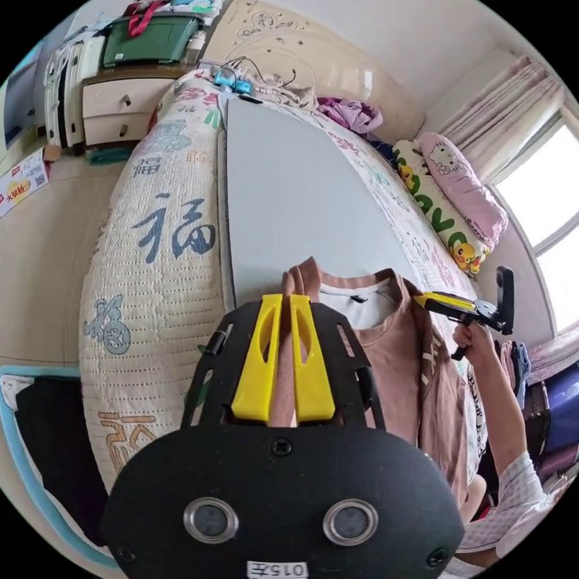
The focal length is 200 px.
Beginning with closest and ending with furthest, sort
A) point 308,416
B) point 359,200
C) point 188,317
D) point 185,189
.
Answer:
point 308,416, point 188,317, point 185,189, point 359,200

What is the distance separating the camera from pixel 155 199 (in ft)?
0.777

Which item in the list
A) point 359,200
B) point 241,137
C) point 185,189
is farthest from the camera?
point 359,200

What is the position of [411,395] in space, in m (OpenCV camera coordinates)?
(0.205, 0.176, 0.264)

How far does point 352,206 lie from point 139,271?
1.539ft

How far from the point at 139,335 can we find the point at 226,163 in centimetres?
31.7

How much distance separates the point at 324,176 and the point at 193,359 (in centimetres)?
50.2

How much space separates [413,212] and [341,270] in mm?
812

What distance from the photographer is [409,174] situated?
103.5 cm

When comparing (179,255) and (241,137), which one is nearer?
(179,255)

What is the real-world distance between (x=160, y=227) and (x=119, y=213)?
7.8 cm

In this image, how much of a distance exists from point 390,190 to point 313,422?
0.991 meters

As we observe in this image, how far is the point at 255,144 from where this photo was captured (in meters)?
0.387

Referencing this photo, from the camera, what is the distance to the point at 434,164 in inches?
36.41

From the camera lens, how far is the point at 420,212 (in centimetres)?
93.4

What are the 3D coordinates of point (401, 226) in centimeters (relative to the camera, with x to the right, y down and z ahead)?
(38.8, -22.1, 60.0)

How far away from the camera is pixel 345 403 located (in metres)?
0.063

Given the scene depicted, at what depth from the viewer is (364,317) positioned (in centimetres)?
28.7

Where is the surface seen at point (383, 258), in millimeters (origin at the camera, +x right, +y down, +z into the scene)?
(212, -71, 415)

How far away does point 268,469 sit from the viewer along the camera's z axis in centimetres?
3.9

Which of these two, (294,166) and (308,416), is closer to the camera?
(308,416)

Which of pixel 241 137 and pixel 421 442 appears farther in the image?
pixel 241 137

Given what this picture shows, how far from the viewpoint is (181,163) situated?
0.929ft
